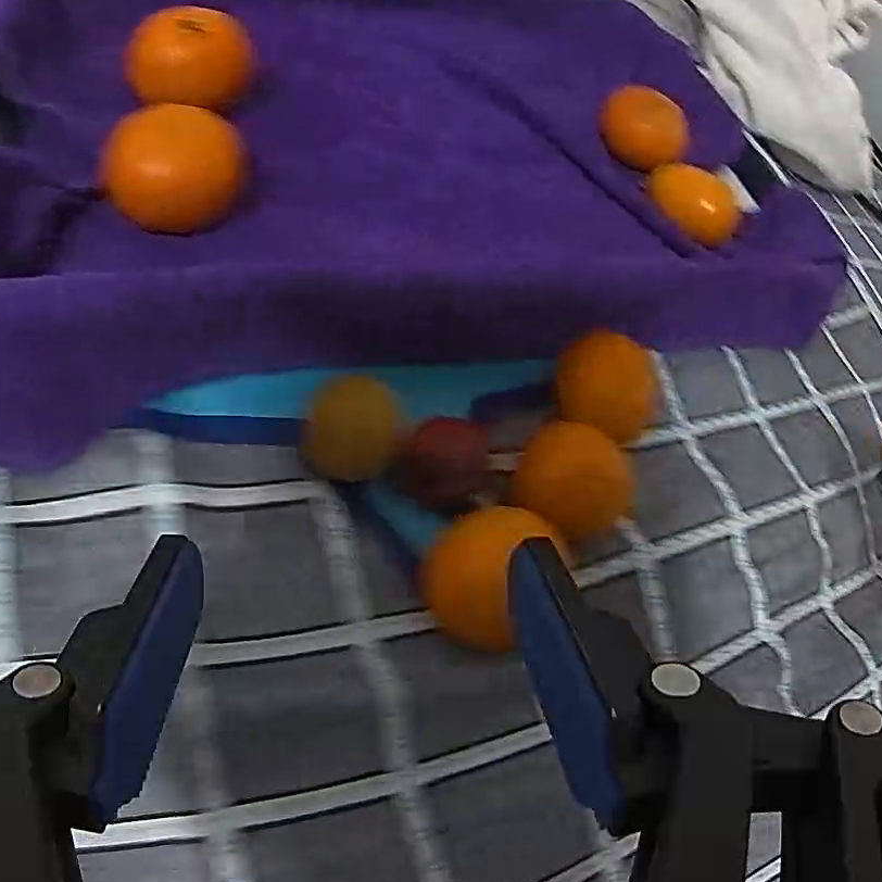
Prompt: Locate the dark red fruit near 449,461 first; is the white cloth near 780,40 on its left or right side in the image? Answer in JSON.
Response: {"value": "right"}

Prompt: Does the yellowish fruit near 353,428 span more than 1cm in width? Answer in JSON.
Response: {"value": true}

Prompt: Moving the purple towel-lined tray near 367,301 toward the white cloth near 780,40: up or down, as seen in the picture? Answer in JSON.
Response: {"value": "up"}

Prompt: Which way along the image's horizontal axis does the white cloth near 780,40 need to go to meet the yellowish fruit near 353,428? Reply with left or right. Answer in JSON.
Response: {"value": "left"}

